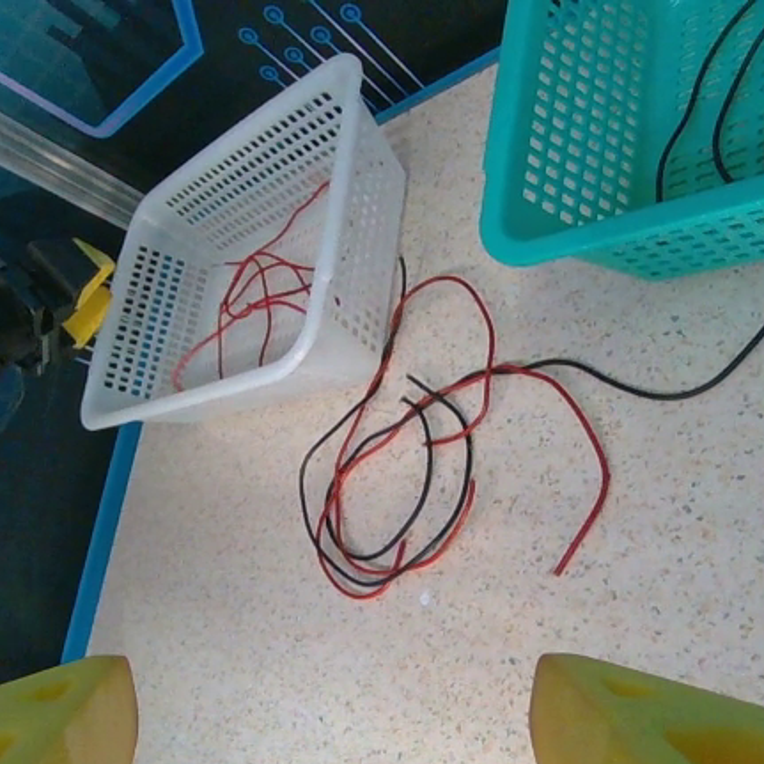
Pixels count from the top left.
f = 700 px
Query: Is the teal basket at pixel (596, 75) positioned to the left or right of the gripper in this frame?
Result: right
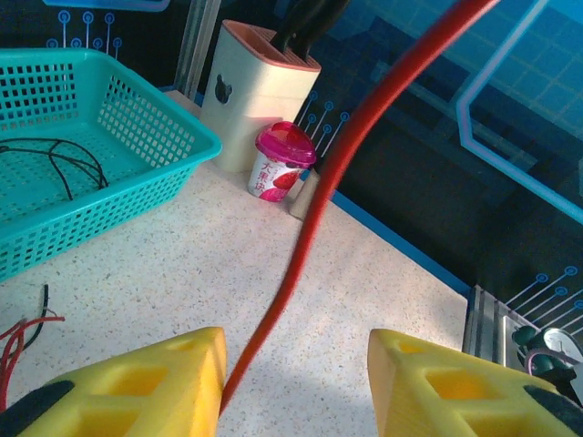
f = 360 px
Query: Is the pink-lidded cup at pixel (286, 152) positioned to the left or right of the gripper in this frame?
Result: left
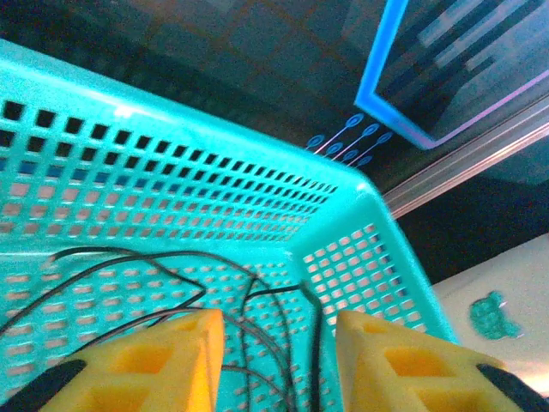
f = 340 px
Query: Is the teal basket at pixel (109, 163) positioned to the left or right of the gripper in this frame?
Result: left
